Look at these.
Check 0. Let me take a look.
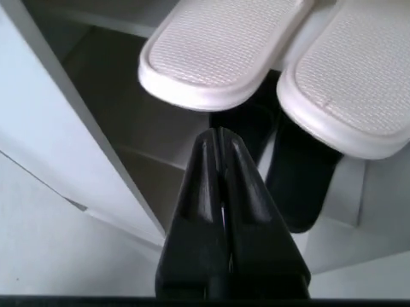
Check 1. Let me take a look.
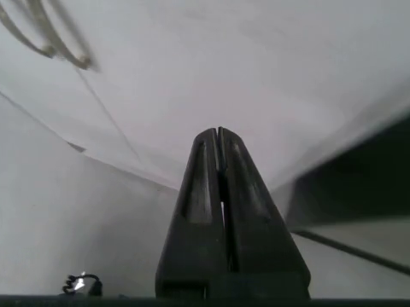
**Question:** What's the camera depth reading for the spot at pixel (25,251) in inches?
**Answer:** 35.1 in.

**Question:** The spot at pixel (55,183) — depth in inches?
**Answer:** 36.4 in.

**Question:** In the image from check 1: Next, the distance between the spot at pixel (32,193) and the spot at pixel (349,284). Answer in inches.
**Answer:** 41.4 in.

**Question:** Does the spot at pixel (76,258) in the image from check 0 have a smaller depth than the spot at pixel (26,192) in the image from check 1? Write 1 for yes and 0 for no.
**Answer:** 1

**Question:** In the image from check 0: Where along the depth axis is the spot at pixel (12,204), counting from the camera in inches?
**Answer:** 31.7 in.

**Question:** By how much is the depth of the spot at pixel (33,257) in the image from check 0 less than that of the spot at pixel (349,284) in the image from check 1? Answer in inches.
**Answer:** 5.2 in.

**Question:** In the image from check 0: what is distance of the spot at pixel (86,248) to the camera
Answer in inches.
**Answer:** 28.3 in.

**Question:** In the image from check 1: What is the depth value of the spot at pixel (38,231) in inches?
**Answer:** 35.6 in.

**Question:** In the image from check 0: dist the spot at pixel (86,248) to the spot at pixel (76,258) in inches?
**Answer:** 1.4 in.

